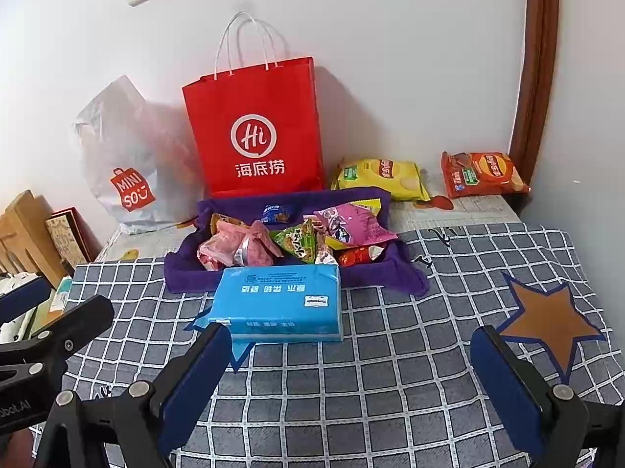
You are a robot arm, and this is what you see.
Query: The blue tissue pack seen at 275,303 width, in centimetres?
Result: Maybe 9.3 centimetres.
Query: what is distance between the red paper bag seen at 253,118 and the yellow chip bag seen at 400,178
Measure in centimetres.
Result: That's roughly 30.1 centimetres.
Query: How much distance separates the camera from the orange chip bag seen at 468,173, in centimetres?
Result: It's 59.4 centimetres away.
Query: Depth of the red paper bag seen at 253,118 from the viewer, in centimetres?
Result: Around 46.3 centimetres.
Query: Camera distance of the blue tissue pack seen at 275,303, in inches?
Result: About 13.0 inches from the camera.
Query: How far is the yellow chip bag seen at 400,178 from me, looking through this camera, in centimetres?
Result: 58.4 centimetres, roughly.
